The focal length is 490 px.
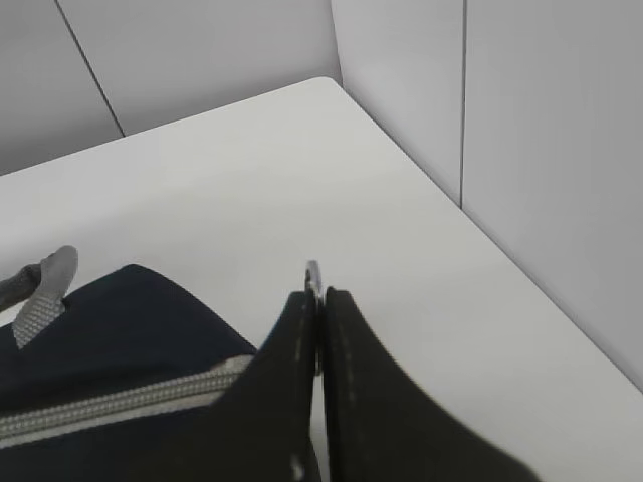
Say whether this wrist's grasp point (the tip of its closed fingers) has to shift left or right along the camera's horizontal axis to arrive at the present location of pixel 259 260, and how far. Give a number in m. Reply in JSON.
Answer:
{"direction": "left", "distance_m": 0.066}

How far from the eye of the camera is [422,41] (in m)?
0.50

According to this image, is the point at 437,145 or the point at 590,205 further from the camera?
the point at 437,145

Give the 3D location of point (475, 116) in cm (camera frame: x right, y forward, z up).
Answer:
(13.5, 44.0, 9.4)

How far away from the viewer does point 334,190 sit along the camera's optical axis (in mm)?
594

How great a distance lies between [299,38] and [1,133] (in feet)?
1.71

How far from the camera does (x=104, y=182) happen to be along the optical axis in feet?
2.34

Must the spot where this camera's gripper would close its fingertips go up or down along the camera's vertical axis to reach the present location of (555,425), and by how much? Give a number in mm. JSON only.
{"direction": "down", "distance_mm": 109}

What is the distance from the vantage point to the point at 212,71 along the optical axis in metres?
0.84

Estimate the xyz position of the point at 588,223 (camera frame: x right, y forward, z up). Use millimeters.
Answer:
(180, 337, 0)

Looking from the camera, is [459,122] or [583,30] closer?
[583,30]

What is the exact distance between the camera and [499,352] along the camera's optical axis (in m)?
0.38

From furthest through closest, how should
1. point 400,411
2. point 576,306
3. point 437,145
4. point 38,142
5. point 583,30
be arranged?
point 38,142
point 437,145
point 576,306
point 583,30
point 400,411

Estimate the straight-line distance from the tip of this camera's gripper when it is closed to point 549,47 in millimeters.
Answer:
281

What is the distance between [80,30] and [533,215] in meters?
0.71

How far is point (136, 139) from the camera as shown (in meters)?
0.81

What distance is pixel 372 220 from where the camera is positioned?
53.6cm

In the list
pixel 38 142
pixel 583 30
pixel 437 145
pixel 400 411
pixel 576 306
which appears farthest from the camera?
pixel 38 142

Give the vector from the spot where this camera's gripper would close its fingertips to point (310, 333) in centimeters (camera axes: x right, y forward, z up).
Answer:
(-0.1, -2.6, 0.4)

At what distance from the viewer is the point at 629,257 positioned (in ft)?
1.02

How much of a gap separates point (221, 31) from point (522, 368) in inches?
26.60

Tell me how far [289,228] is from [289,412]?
1.582 feet

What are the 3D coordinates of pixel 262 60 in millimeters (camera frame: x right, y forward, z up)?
(-104, 843, 276)

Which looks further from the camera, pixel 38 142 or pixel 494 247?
pixel 38 142

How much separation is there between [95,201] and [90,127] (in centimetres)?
24.2

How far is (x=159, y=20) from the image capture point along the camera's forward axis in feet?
2.52

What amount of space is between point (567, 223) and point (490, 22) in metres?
0.16
